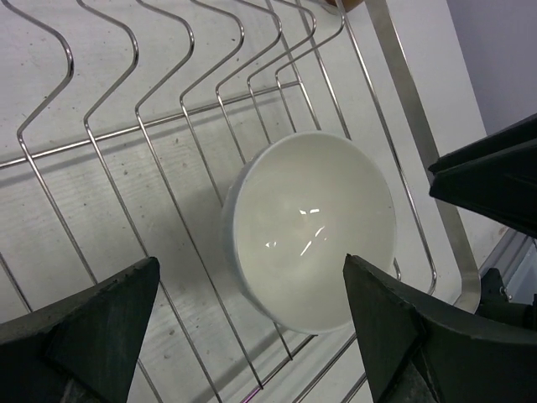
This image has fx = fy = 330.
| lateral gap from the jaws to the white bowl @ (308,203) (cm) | right by 3.3 |
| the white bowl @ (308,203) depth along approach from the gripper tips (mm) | 71 |
